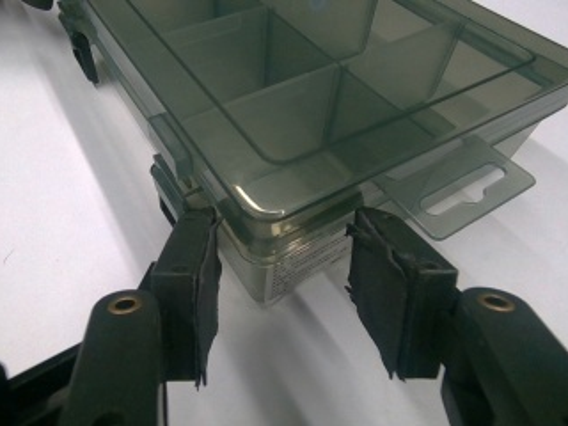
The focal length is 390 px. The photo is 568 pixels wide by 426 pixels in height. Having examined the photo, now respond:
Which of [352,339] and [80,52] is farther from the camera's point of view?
[80,52]

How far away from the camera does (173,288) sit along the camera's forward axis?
2.61 inches

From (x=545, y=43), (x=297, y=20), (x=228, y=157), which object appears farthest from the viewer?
(x=297, y=20)

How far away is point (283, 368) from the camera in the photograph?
0.114m

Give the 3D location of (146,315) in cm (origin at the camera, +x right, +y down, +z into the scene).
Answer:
(-2.2, 1.6, 6.1)

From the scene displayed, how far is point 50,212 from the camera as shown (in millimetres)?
140

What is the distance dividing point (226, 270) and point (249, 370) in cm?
3.0

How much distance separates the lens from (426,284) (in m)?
0.069

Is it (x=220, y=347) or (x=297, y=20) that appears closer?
(x=220, y=347)

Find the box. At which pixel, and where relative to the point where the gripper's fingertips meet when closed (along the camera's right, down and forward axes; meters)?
(338, 91), offset (0.016, -0.041, -0.002)

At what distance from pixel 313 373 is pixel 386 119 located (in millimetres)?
74

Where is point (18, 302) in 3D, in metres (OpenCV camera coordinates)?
(-0.086, 0.029, 0.118)

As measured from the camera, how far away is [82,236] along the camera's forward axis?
0.444 ft

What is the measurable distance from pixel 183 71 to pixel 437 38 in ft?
0.361

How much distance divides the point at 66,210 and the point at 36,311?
41 millimetres

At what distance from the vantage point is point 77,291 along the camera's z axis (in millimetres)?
123

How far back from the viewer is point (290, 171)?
0.270 ft

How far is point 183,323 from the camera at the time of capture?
0.218 feet
